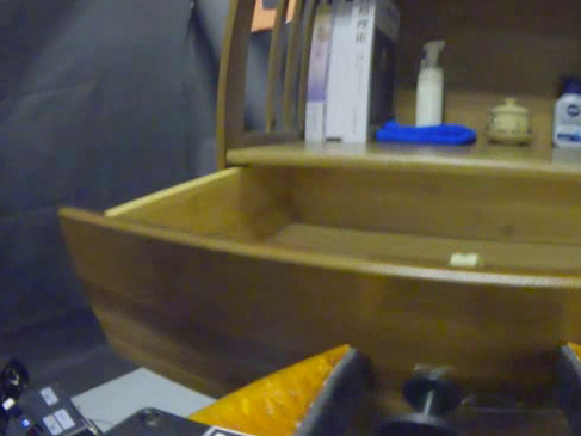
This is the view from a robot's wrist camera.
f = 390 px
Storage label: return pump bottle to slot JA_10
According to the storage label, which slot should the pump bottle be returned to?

JA_10

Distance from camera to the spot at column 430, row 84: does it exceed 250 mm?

yes

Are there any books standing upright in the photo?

Yes, there are.

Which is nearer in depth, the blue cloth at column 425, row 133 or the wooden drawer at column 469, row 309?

the wooden drawer

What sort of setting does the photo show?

It shows a piece of furniture with a shelf and a pulled-out drawer, in front of a dark fabric backdrop.

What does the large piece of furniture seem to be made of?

Brown wood

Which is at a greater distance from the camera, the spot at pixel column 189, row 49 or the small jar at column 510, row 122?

the spot at pixel column 189, row 49

